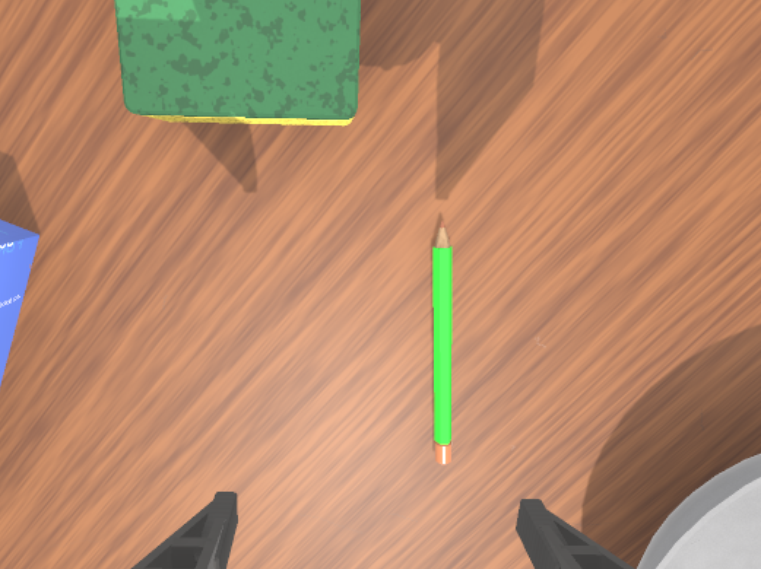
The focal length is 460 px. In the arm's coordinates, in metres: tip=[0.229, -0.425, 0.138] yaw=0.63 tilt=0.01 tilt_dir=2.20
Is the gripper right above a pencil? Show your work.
Pencil: at (441, 346)
Going straight down, the gripper lands at: (357, 350)
Gap right in the picture ≈ 0.034 m
Gap up in the picture ≈ 0.005 m
Picture right, in the arm's axes = (cos(yaw), sin(yaw)) = (cos(0.63), sin(0.63)) = (0.808, 0.589)
Picture up, in the arm's axes = (-sin(yaw), cos(yaw)) = (-0.589, 0.808)
Move = gap right · picture right + gap up · picture up = 0.034 · (0.808, 0.589) + 0.005 · (-0.589, 0.808) = (0.025, 0.024) m
Goal = tip + move = (0.229, -0.425) + (0.025, 0.024) = (0.254, -0.401) m
Distance to move = √(0.025² + 0.024²) = 0.035 m
Lined up (within 0.02 m)? 0.035 ≥ 0.02, so no
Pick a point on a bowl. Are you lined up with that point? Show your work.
Bowl: at (741, 546)
Going straight down, the gripper lands at: (357, 350)
Gap right in the picture ≈ 0.189 m
Gap up in the picture ≈ -0.093 m
Picture right, in the arm's axes = (cos(yaw), sin(yaw)) = (cos(0.63), sin(0.63)) = (0.808, 0.589)
Picture up, in the arm's axes = (-sin(yaw), cos(yaw)) = (-0.589, 0.808)
Move = gap right · picture right + gap up · picture up = 0.189 · (0.808, 0.589) + (-0.093) · (-0.589, 0.808) = (0.207, 0.036) m
Goal = tip + move = (0.229, -0.425) + (0.207, 0.036) = (0.436, -0.389) m
Distance to move = √(0.207² + 0.036²) = 0.210 m
Lined up (within 0.02 m)? 0.210 ≥ 0.02, so no
